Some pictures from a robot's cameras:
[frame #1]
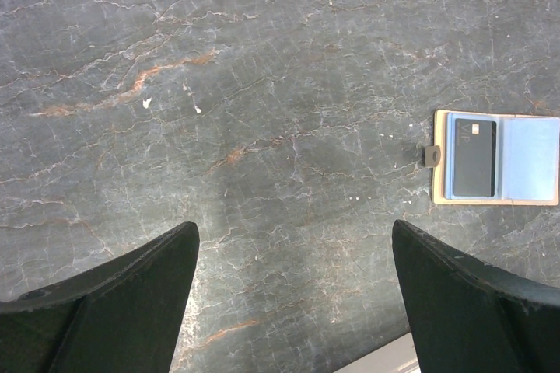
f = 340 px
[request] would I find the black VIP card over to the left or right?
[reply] right
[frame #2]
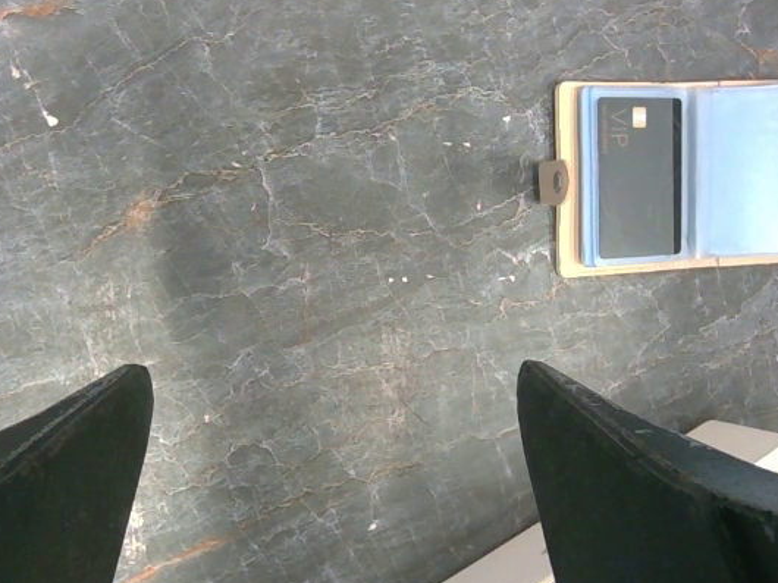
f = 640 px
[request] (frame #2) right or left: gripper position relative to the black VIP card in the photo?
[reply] left
